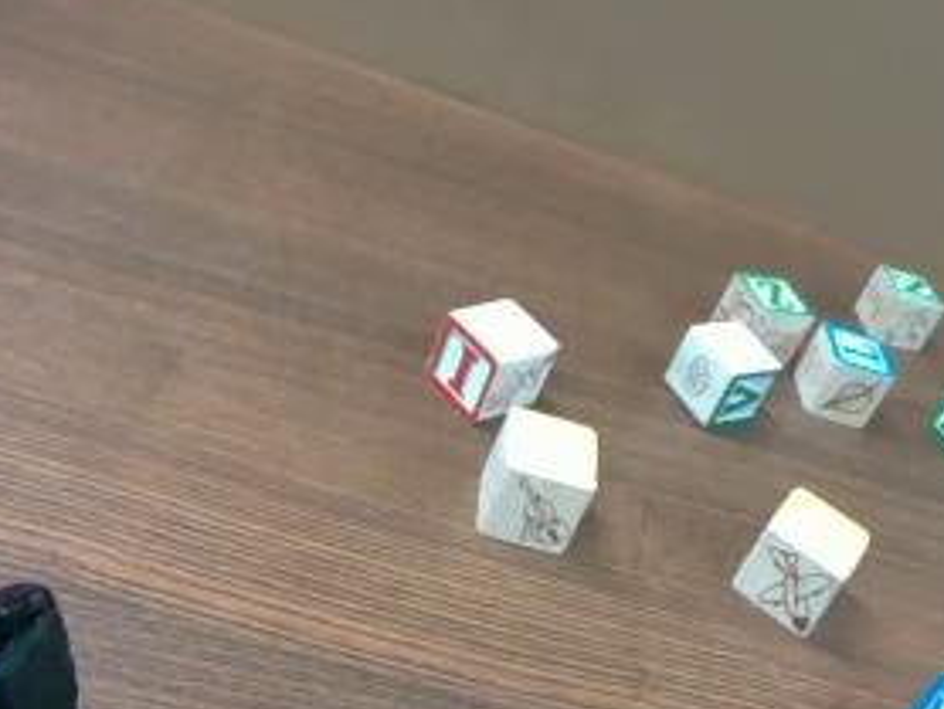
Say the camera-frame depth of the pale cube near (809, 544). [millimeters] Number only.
360

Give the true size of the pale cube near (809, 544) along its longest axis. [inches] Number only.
1.6

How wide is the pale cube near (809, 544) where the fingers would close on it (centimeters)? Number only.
3.0

